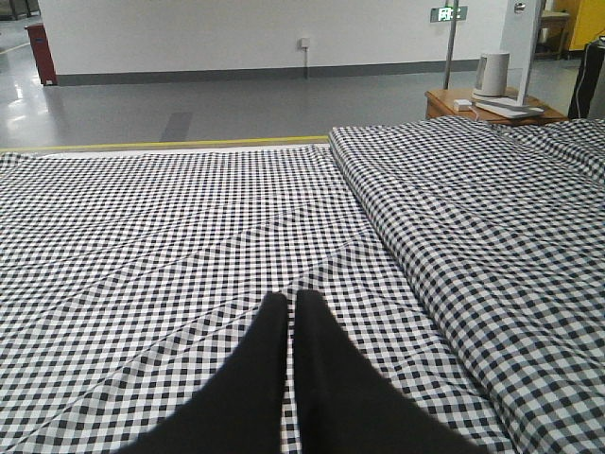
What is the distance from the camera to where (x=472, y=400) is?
0.620 metres

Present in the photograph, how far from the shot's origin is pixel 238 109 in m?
3.860

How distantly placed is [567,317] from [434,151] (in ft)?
2.166

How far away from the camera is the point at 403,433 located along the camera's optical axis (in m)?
0.062

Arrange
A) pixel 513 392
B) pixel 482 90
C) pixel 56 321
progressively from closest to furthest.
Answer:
1. pixel 513 392
2. pixel 56 321
3. pixel 482 90

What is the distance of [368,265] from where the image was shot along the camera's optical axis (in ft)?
2.984

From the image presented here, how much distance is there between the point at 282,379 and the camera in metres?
0.077

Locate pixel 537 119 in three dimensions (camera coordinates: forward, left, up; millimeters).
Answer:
(1736, -906, 321)

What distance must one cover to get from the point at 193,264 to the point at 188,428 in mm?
895

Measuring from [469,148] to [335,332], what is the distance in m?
1.223

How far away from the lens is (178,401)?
2.089ft

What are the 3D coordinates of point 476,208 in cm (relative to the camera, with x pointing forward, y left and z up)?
(94.3, -37.2, -0.4)

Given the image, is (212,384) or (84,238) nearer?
(212,384)

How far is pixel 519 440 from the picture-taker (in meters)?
0.547

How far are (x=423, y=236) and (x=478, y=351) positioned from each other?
0.266m

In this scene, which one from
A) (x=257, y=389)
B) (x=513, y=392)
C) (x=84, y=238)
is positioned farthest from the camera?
(x=84, y=238)

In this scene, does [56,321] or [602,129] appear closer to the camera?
[56,321]

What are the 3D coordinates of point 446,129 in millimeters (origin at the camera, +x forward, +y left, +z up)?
(1366, -452, 226)

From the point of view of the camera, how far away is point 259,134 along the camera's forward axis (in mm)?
3281

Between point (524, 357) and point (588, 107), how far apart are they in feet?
6.350

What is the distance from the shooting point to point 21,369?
27.40 inches

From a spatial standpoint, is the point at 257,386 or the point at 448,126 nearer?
the point at 257,386

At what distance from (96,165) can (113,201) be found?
289 millimetres
